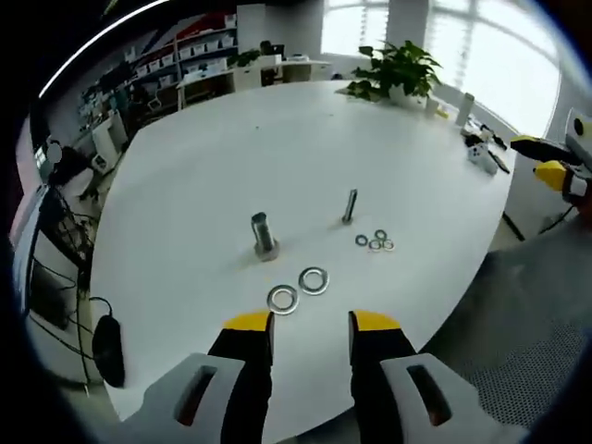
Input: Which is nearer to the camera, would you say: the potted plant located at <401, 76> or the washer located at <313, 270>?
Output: the washer
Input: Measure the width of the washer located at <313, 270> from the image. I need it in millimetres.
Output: 35 millimetres
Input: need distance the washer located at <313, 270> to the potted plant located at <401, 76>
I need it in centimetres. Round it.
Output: 82 centimetres
